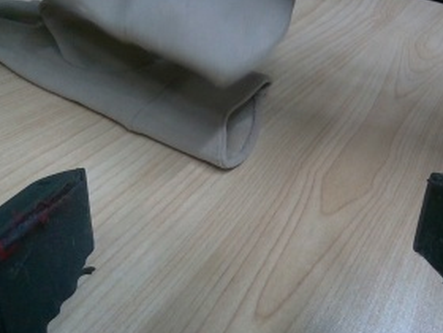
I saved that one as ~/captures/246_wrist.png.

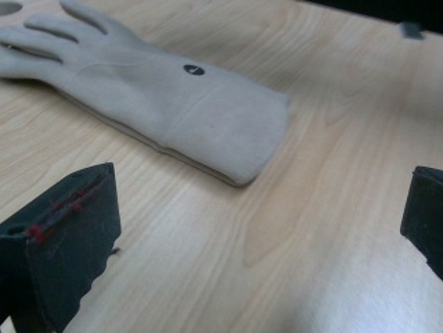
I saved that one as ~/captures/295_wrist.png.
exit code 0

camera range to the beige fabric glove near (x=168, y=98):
20.2 centimetres
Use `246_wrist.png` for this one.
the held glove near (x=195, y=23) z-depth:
15.7 centimetres
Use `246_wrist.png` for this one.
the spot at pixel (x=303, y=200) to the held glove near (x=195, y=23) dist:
9.6 centimetres
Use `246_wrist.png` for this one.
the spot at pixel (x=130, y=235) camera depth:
14.0 centimetres
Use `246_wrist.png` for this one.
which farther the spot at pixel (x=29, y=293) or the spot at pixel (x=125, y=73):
the spot at pixel (x=125, y=73)
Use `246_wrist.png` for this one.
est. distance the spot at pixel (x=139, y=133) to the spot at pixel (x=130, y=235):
6.6 centimetres
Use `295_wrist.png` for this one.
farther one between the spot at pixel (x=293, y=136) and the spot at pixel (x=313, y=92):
the spot at pixel (x=313, y=92)
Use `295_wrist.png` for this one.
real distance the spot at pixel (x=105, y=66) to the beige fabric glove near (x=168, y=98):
5.8 centimetres
